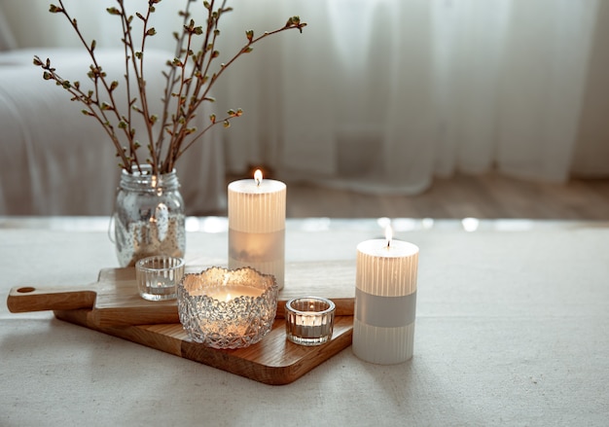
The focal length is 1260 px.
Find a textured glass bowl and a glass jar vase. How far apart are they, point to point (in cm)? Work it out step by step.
Textured glass bowl: pixel (228, 306), depth: about 142.7 cm
Glass jar vase: pixel (148, 216), depth: about 169.1 cm
Difference across the image: about 16.0 cm
Depth difference = 169.1 - 142.7 = 26.4 cm
Distance = sqrt(difference across the image^2 + depth difference^2) = sqrt(16.0^2 + 26.4^2) = 30.9 cm
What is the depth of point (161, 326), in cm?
151.7
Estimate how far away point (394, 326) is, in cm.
146.8
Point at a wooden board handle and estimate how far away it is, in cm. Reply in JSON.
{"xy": [49, 299], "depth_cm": 155.1}
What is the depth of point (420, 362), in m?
1.493
